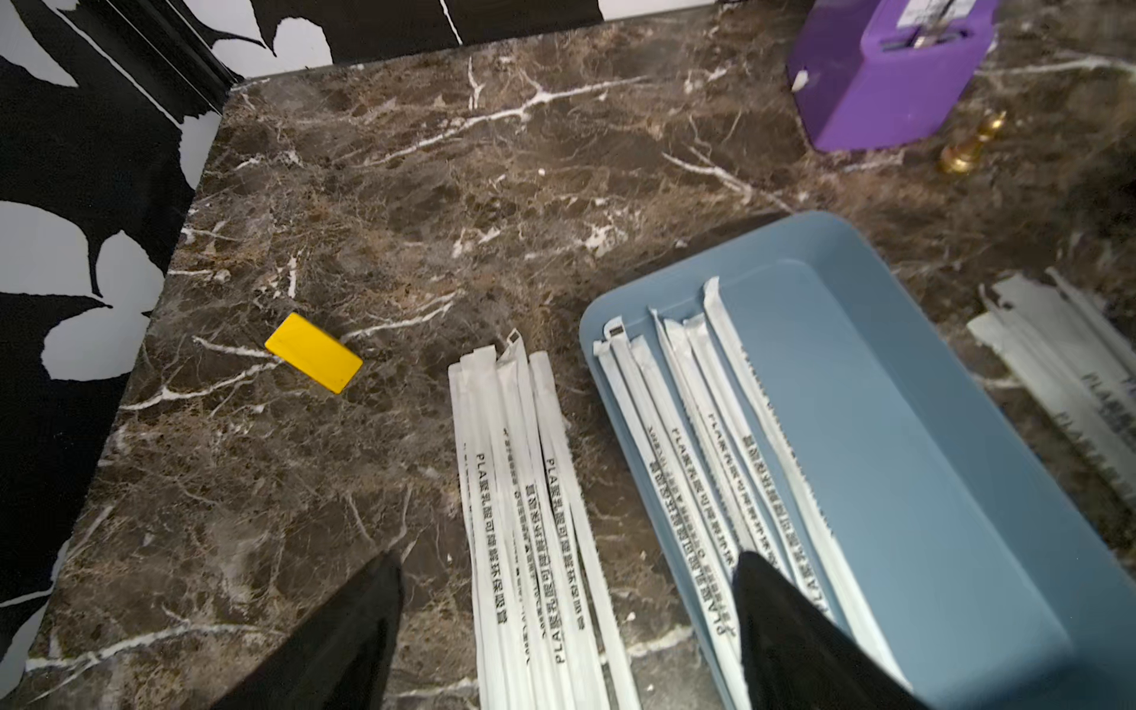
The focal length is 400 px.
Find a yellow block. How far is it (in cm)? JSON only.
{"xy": [297, 344], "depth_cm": 28.5}
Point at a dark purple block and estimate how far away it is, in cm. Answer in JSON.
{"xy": [877, 97], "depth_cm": 28.2}
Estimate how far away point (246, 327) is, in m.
0.333
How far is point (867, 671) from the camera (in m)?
0.060
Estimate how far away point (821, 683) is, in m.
0.064
